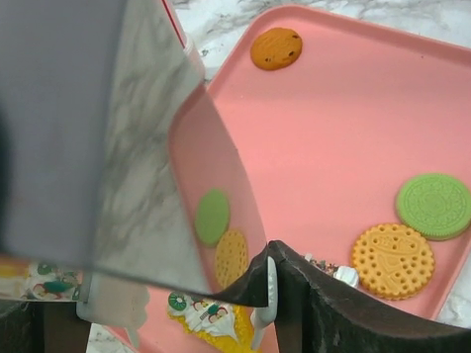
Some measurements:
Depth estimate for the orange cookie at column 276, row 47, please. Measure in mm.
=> Along the camera's viewing axis, the orange cookie at column 276, row 47 is 329 millimeters out.
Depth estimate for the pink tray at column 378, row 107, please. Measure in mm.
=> Along the camera's viewing axis, the pink tray at column 378, row 107 is 290 millimeters out.
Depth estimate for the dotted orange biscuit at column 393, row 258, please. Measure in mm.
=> Along the camera's viewing axis, the dotted orange biscuit at column 393, row 258 is 243 millimeters out.
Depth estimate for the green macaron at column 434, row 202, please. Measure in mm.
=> Along the camera's viewing axis, the green macaron at column 434, row 202 is 249 millimeters out.
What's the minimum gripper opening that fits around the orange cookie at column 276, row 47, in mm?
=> A grasp on the orange cookie at column 276, row 47 requires a jaw opening of about 44 millimeters.
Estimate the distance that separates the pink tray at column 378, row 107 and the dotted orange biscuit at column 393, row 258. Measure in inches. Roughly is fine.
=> The distance of the pink tray at column 378, row 107 from the dotted orange biscuit at column 393, row 258 is about 5 inches.
